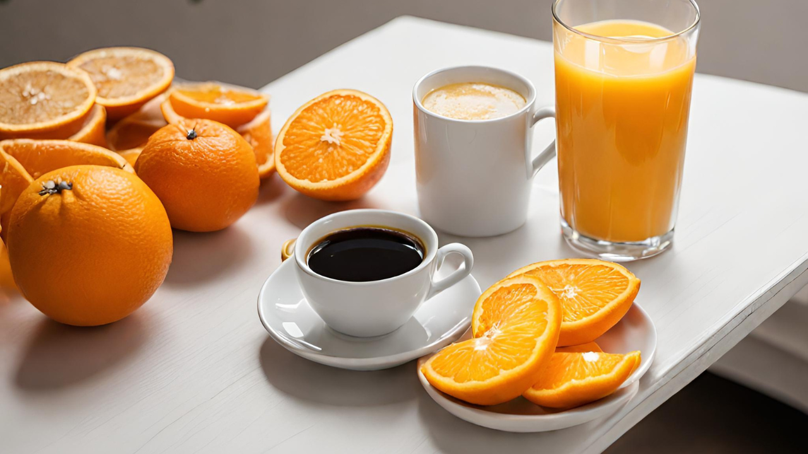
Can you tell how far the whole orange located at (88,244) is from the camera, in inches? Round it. About 23 in
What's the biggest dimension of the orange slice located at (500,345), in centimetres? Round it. About 7 cm
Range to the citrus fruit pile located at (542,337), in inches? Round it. About 21 in
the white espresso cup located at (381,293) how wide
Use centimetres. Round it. About 6 cm
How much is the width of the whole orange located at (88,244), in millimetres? About 83 mm
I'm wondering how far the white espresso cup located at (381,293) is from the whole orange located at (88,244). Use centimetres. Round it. About 15 cm
